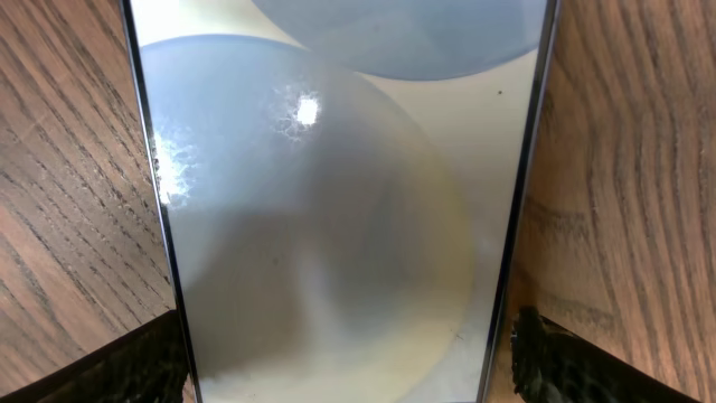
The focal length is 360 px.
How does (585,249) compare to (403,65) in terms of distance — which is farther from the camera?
(585,249)

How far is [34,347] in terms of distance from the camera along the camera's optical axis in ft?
0.332

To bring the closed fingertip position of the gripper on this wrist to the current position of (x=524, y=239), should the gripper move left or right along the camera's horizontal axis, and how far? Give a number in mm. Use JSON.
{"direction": "right", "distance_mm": 40}

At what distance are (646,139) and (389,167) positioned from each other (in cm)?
5.8

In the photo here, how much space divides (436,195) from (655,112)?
0.167ft

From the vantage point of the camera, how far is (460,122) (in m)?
0.068

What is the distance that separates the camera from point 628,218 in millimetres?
85

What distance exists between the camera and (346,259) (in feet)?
0.254

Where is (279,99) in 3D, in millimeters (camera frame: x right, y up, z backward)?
(-15, 19, -67)

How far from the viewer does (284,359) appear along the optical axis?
86mm

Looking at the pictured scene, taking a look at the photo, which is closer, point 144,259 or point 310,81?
point 310,81

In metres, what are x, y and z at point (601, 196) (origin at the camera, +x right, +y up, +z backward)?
(0.056, 0.001, -0.083)

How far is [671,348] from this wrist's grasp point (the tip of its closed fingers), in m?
0.086

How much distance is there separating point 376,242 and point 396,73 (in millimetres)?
33

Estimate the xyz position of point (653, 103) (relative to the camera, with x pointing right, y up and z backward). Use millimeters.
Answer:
(62, 21, -76)

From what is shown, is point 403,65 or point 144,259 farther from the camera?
point 144,259

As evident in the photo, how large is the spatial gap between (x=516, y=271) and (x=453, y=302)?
2.1 centimetres

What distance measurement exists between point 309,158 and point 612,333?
9.3 cm

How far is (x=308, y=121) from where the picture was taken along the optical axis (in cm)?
6.8

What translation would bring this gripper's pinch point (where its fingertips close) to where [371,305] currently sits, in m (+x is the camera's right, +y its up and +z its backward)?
(0.004, 0.011, 0.014)

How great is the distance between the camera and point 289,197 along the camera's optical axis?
2.88 inches

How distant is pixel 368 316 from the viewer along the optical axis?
0.269 feet

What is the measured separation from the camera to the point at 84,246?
3.53 inches

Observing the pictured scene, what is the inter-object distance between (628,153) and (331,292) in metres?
0.072
